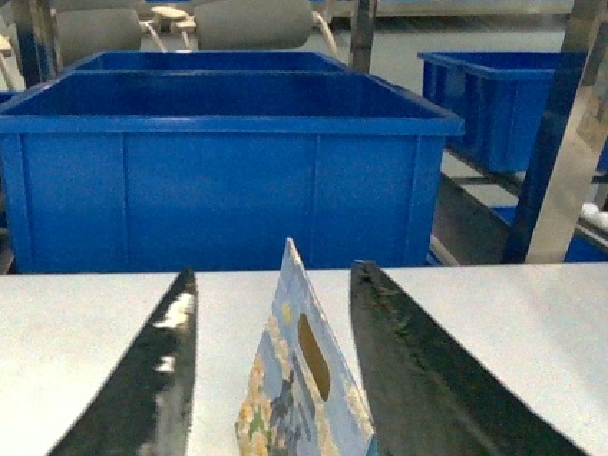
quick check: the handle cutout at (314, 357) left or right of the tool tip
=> right
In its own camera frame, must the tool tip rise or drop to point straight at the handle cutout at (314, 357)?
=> down
